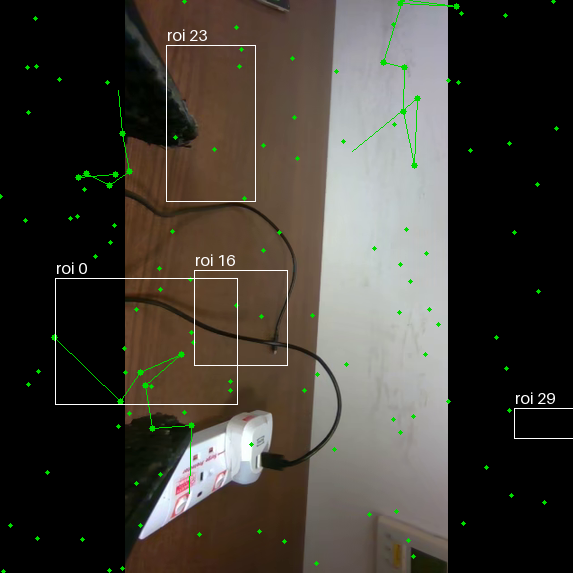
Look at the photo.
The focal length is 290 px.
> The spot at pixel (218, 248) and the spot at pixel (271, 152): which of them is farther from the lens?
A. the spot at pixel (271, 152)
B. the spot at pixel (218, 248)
A. the spot at pixel (271, 152)
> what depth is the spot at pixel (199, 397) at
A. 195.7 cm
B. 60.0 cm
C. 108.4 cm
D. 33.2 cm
D. 33.2 cm
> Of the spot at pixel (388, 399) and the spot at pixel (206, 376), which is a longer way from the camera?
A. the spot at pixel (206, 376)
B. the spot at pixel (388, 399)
B. the spot at pixel (388, 399)
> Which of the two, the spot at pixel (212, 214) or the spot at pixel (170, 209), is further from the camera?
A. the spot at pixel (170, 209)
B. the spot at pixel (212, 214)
B. the spot at pixel (212, 214)
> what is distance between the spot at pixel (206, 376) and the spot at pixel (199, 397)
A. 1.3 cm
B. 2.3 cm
B. 2.3 cm
